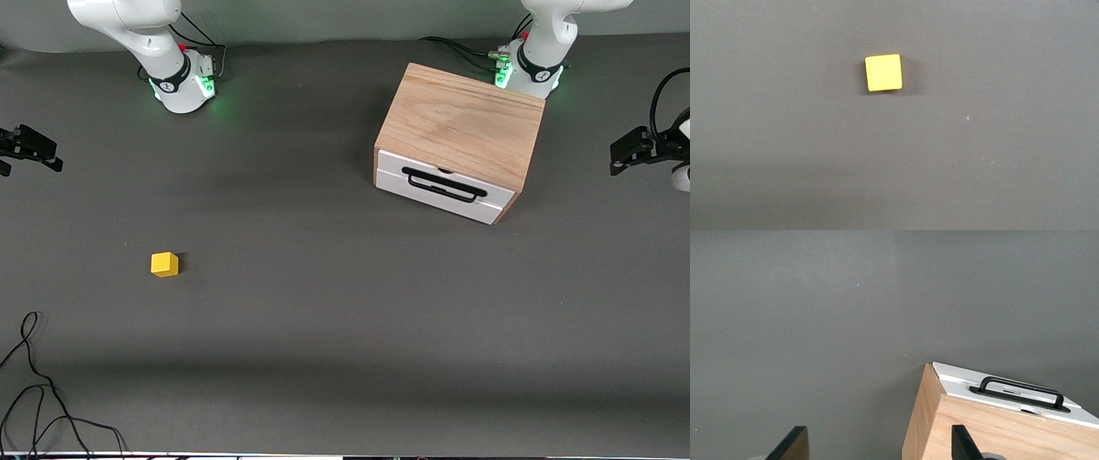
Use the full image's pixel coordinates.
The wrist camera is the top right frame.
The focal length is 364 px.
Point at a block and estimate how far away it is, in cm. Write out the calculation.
Location: (884, 73)
Edges: (882, 55), (885, 91)
Apparent size = √((885 - 882)² + (91 - 55)²) = 36 px
Physical size ≈ 5.2 cm
Distance from the camera = focal length · physical size / apparent size = 364 · 5.2 / 36 = 52.6 cm
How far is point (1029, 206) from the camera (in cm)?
60.9
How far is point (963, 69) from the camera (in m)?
0.573
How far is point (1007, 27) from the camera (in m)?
0.558
